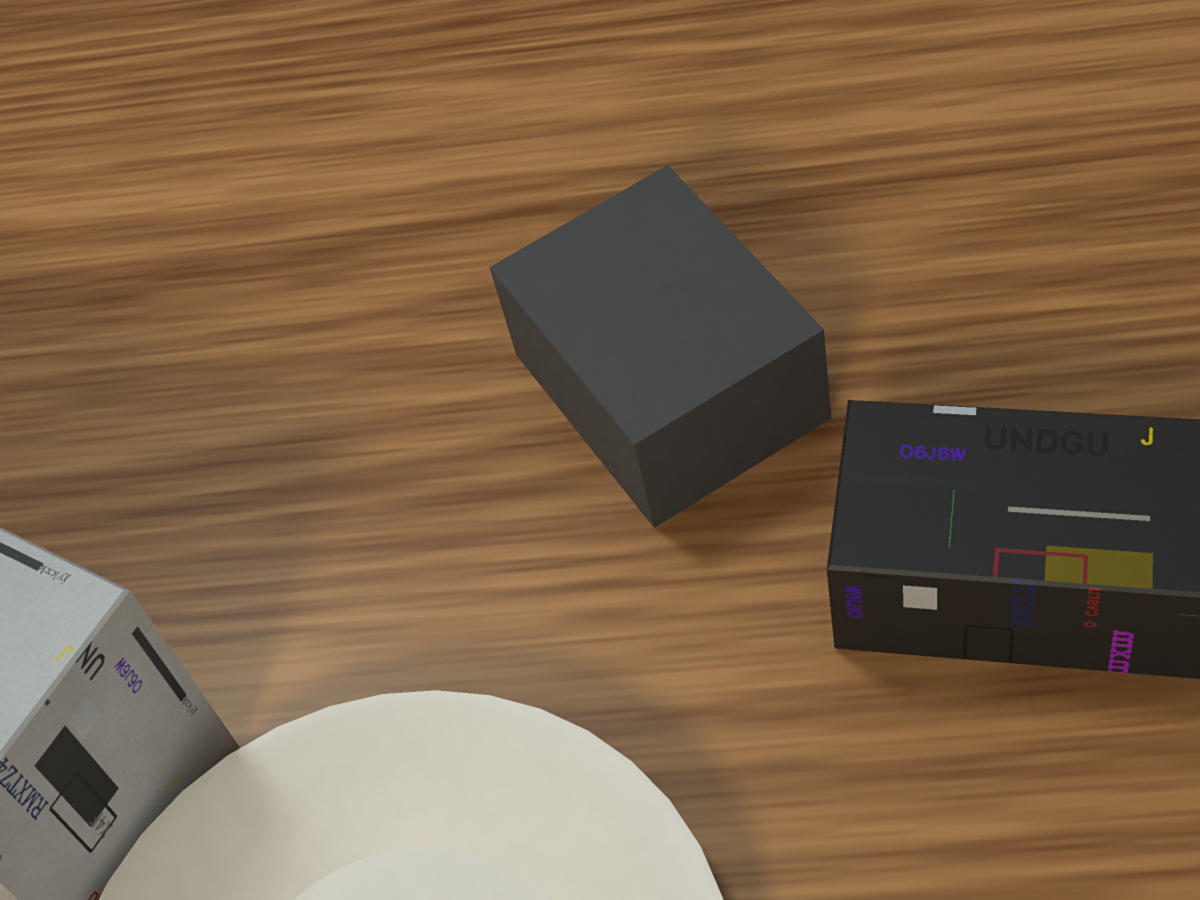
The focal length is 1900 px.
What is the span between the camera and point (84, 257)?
0.541m

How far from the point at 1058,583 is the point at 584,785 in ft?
0.358

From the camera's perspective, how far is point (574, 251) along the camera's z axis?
46.7 cm

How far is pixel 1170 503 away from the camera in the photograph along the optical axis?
40.2 centimetres

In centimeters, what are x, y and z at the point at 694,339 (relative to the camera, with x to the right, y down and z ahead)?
(2.2, -2.6, 44.6)

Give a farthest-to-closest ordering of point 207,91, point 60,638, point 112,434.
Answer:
point 207,91
point 112,434
point 60,638

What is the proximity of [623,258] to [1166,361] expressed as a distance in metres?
0.135

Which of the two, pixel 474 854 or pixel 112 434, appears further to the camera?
pixel 112 434

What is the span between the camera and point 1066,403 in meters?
0.464

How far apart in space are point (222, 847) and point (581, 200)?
205 millimetres

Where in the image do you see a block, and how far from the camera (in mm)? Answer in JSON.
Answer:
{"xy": [664, 343], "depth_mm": 447}

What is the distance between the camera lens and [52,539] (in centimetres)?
48.7

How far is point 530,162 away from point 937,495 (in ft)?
0.590

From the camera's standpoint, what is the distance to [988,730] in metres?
0.419

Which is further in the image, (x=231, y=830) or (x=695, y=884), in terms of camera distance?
(x=231, y=830)

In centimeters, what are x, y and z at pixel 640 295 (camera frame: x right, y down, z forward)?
(1.0, -3.7, 45.6)

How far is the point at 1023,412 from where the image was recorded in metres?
0.420

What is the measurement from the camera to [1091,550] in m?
0.398
